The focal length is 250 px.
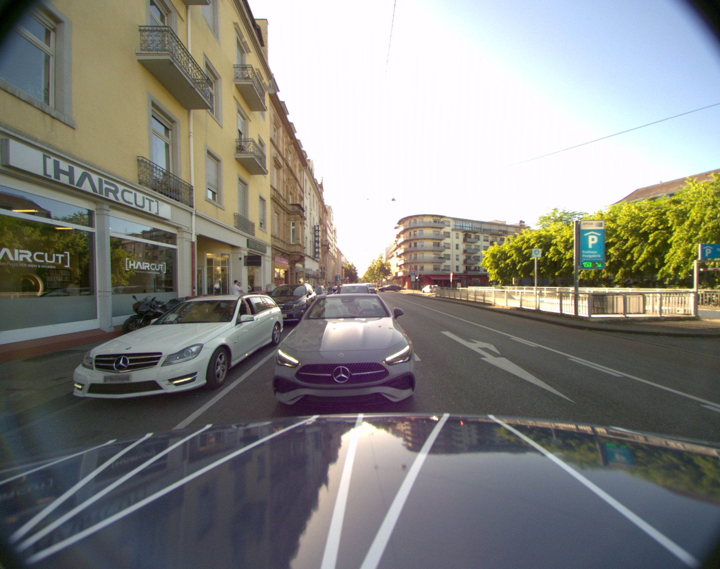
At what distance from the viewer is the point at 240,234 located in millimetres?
13955

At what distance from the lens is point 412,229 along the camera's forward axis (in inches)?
2451

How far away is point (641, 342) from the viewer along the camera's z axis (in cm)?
717

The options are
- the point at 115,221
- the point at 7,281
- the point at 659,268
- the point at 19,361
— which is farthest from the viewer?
the point at 659,268

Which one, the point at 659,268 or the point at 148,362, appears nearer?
the point at 148,362

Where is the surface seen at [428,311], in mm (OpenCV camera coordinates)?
(3981, 1422, 15010)

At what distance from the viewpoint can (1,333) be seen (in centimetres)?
487

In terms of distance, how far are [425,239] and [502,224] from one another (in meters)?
27.1

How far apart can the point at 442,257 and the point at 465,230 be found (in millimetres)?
11059

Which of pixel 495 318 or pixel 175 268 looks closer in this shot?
pixel 175 268

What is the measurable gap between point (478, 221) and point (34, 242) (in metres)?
74.2

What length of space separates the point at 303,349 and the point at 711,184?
24571mm

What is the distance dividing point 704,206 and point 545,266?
508 inches

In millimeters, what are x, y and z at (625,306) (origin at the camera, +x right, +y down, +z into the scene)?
(9849, 729, 9436)

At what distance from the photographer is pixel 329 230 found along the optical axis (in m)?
56.1

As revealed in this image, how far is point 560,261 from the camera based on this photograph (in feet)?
83.2

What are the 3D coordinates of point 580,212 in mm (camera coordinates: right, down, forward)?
(36747, -12486, 42468)

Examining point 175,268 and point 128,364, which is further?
point 175,268

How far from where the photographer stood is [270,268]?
19.0 m

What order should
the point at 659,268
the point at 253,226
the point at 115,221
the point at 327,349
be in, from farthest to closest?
1. the point at 659,268
2. the point at 253,226
3. the point at 115,221
4. the point at 327,349

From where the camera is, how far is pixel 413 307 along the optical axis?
58.4 feet

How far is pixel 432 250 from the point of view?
201ft

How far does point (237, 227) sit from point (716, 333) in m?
19.1
